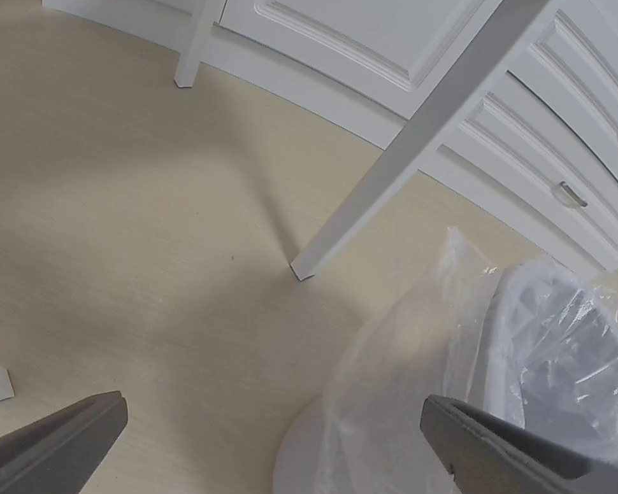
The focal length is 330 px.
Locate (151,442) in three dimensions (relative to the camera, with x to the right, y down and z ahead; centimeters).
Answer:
(-12.6, 16.3, 23.0)

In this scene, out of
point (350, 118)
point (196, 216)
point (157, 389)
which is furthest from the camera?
point (350, 118)

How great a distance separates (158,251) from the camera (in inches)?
12.77

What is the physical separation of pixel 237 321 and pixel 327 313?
0.365 feet

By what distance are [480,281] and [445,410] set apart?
0.263 feet

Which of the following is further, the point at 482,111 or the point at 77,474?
the point at 482,111

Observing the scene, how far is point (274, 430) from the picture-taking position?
28.5cm

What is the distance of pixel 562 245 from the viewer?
770 mm

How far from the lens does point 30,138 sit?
308 mm

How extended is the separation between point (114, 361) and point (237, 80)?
1.702ft

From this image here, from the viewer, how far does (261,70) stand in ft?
1.818

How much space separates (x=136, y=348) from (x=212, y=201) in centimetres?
19.9

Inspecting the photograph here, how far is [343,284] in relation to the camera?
0.419 metres

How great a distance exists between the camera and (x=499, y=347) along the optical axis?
0.113m

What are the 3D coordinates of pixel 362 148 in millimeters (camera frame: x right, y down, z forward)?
(106, -191, 626)

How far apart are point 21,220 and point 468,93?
412mm

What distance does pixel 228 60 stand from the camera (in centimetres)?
54.1

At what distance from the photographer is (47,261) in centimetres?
25.8

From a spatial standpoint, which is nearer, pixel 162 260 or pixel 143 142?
pixel 162 260

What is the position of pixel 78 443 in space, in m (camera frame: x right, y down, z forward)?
(-0.055, 0.049, 0.062)

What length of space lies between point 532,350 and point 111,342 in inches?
12.95

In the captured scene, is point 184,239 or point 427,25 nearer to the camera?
point 184,239

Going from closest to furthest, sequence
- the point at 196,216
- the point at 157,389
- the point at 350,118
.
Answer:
the point at 157,389, the point at 196,216, the point at 350,118
